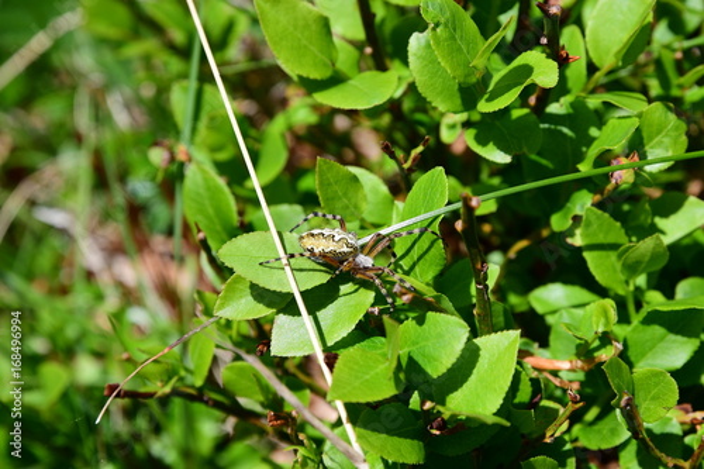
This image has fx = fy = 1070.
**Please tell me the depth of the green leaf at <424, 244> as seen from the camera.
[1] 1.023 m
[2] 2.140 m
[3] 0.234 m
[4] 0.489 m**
[3]

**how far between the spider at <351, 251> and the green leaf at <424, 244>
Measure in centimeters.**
1.6 cm.

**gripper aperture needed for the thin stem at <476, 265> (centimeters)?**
0.3 cm.

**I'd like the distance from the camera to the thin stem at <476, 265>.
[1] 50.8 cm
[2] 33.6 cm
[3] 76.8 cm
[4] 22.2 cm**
[4]

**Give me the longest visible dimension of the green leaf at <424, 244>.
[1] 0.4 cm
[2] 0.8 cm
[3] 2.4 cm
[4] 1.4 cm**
[3]

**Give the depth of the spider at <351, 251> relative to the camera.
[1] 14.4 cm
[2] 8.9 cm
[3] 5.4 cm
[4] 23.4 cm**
[4]

